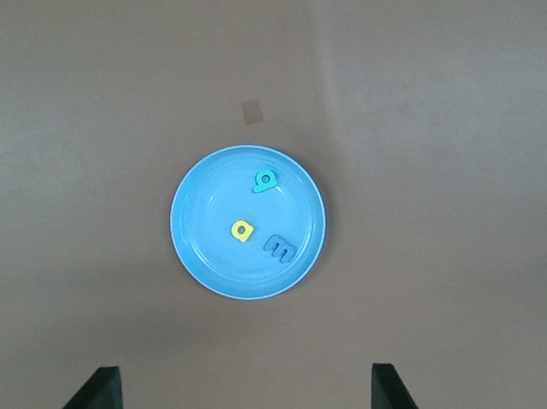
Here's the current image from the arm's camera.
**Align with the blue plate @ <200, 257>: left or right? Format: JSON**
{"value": "left"}

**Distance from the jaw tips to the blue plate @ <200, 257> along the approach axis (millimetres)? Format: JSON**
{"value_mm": 391}

